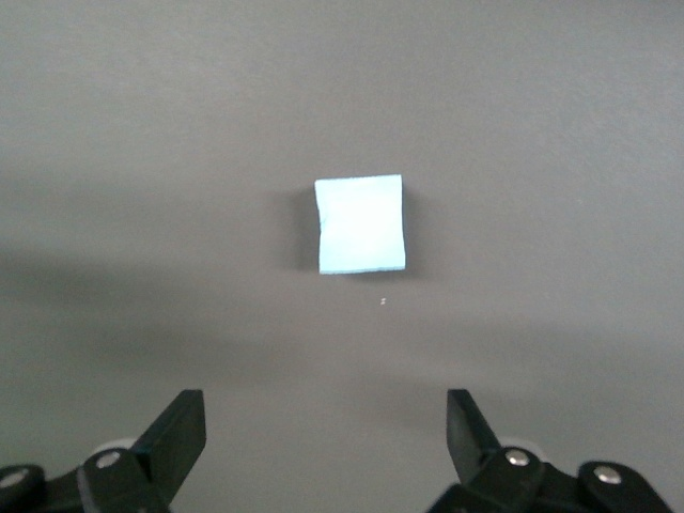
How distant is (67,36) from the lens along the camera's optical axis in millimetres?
308

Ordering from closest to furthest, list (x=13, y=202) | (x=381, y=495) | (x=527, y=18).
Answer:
(x=527, y=18) → (x=13, y=202) → (x=381, y=495)

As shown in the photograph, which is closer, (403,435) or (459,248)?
(459,248)

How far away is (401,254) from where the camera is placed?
0.953ft

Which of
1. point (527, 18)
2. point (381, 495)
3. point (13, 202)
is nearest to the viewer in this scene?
point (527, 18)

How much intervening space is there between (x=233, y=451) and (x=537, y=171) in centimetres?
35.0

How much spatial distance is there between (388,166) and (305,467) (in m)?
0.273

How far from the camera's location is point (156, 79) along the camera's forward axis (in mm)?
313

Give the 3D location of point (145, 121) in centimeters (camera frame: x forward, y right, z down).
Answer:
(31.8, -15.4, -10.6)

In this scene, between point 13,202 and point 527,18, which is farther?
point 13,202

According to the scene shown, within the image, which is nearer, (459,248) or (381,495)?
(459,248)

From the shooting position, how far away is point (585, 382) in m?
0.355

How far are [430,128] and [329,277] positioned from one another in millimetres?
141

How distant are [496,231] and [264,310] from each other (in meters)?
0.200

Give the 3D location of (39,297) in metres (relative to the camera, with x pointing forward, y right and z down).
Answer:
(0.342, -0.256, 0.033)

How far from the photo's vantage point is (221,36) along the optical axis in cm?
30.8

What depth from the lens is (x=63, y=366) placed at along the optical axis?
1.155 ft

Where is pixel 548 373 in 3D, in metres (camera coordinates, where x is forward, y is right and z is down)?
(0.353, 0.175, 0.099)

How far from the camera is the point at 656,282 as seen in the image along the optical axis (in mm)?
340

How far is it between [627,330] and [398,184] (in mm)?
237

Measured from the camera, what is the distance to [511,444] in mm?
363

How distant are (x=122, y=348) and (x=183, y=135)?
0.612 ft

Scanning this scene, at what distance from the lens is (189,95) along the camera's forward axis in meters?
0.315
